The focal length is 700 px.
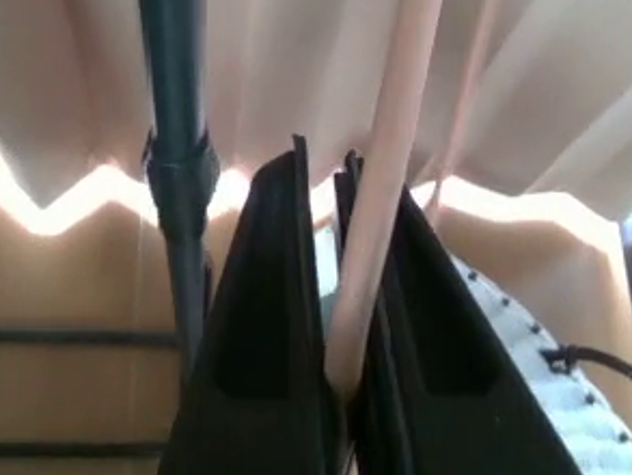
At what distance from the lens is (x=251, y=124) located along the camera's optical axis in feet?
3.10

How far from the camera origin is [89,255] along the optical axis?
1.01 m

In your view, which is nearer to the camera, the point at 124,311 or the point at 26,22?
the point at 26,22

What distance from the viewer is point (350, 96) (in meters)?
0.87

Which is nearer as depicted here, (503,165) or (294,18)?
(294,18)

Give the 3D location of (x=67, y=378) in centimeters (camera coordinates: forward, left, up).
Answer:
(95.8, 34.5, -19.7)

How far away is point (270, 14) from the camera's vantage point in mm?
721

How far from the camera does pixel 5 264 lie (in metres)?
0.98

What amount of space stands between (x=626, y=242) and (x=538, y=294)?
0.564ft

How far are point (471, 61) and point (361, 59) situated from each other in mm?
133

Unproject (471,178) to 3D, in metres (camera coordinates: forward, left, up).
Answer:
(1.151, -0.253, 0.097)

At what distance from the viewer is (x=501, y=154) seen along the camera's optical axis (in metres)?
1.07

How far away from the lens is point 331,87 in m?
0.85

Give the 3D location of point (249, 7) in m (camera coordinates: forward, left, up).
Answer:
(0.703, 0.069, 0.236)

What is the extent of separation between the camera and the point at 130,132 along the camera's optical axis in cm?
94.8

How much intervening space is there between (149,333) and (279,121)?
353 millimetres

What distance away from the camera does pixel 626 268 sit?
1.18 metres

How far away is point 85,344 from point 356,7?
23.43 inches

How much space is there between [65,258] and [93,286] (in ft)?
0.19

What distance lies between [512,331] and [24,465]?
2.160 ft
